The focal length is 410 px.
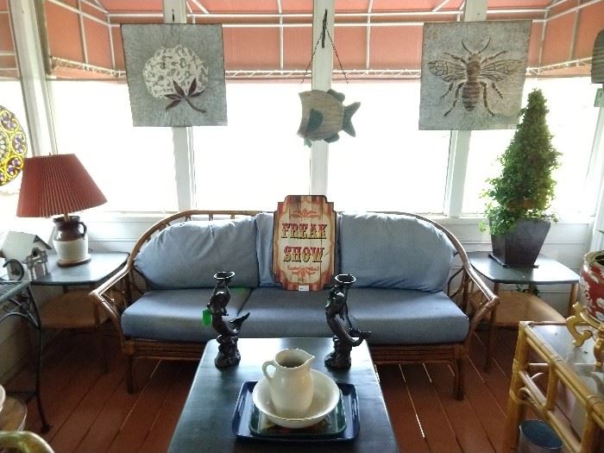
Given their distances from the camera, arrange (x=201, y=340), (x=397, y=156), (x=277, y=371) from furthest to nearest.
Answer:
(x=397, y=156) → (x=201, y=340) → (x=277, y=371)

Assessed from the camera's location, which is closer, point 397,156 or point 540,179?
point 540,179

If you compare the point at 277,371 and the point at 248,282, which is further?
the point at 248,282

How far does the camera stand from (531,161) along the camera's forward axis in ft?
7.37

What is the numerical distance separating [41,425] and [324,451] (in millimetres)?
1491

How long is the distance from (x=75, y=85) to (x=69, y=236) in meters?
1.05

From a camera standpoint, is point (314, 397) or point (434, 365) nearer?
point (314, 397)

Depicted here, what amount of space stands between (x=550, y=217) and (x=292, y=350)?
189 centimetres

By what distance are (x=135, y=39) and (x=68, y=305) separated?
161cm

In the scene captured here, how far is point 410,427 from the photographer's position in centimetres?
191

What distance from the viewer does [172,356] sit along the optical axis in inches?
81.4

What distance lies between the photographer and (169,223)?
105 inches

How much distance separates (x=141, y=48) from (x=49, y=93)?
28.1 inches

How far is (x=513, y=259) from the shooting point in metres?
2.38

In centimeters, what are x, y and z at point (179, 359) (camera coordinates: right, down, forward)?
(-62, 67, 206)

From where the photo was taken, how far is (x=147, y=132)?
8.78 feet

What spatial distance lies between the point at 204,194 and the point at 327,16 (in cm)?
137

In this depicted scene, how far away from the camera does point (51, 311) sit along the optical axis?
2.30 meters

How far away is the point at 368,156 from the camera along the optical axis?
2.81m

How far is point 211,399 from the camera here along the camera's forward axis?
1.38 m

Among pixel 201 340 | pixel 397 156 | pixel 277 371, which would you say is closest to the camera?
pixel 277 371

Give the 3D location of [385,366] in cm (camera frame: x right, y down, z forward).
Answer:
(48, 80, 235)

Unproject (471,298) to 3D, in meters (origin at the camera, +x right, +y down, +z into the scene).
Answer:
(1.01, 0.43, 2.45)
